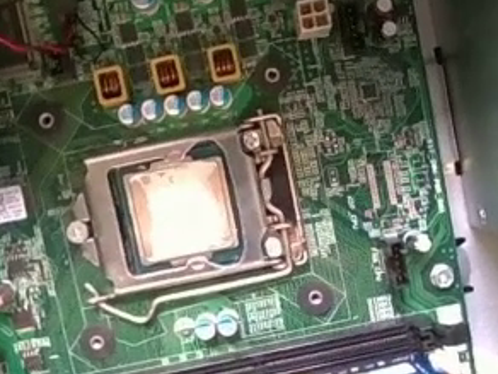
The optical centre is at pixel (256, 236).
1. What are the camera-frame x, y, z coordinates of the processor socket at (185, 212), in millimeters? The axes are x right, y up, z forward.
(-23, 8, 218)
